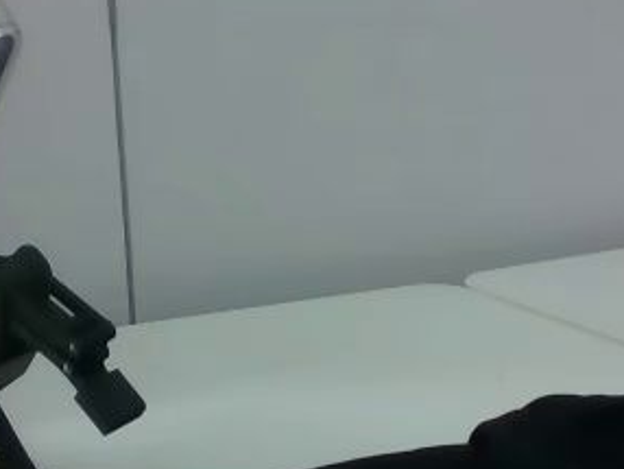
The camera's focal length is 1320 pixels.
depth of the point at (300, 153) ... 897 mm
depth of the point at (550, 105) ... 961 mm
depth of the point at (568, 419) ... 592 mm
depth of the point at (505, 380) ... 689 mm
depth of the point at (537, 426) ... 588 mm
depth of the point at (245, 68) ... 871 mm
